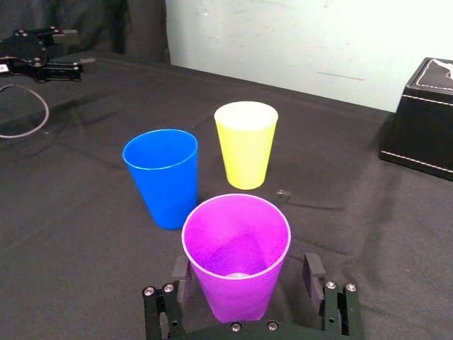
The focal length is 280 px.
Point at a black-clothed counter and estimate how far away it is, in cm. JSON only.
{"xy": [85, 234], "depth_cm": 27.1}
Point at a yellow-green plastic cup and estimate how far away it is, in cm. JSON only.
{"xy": [245, 144], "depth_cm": 26.8}
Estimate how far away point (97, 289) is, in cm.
22.5
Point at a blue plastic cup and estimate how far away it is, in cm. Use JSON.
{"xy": [161, 177], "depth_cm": 21.9}
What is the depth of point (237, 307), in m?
0.17
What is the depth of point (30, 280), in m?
0.23
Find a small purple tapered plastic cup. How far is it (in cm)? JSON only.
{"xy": [236, 244], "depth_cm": 21.3}
